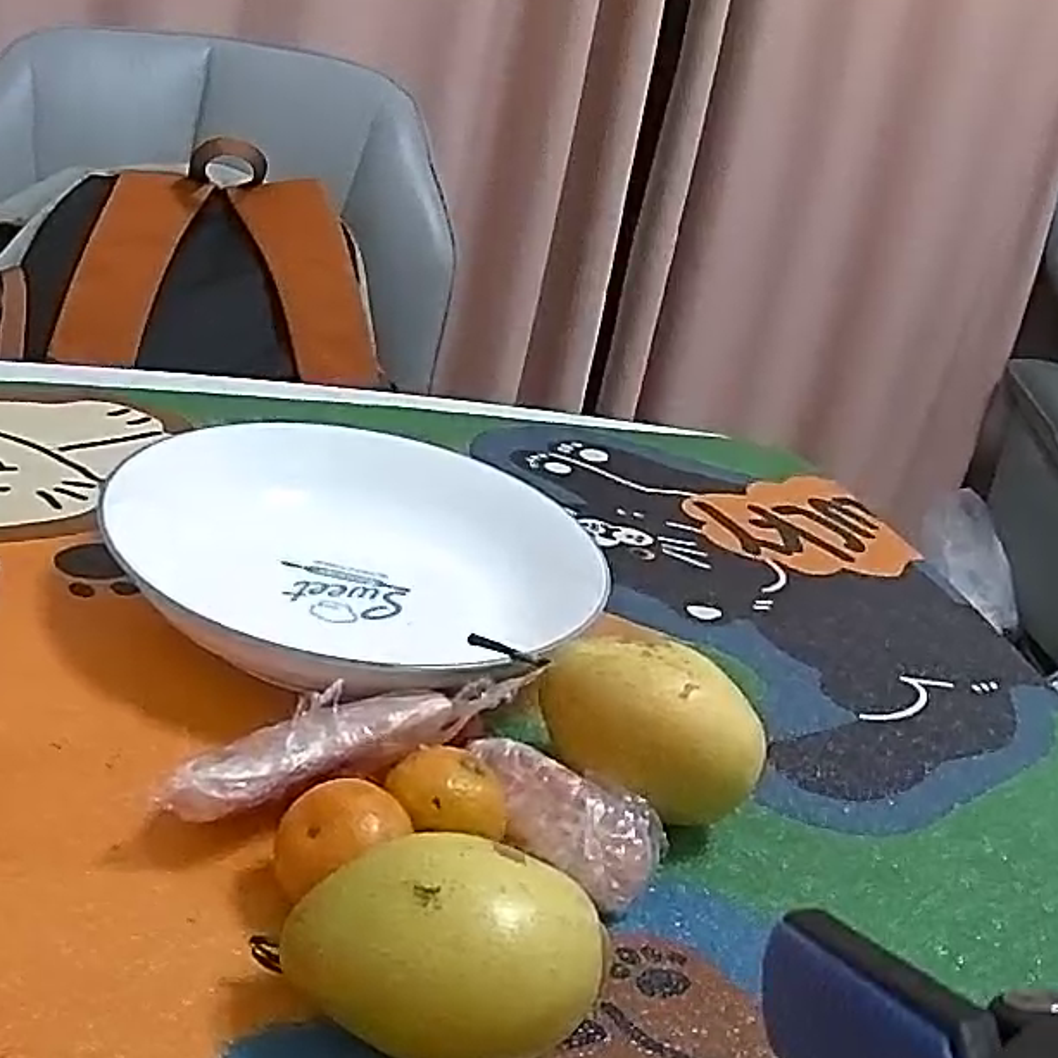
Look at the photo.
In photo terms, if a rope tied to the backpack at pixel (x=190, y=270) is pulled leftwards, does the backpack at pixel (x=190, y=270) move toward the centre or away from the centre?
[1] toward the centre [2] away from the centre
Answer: 2
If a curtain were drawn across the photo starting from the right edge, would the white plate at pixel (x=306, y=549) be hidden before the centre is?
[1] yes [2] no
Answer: 2
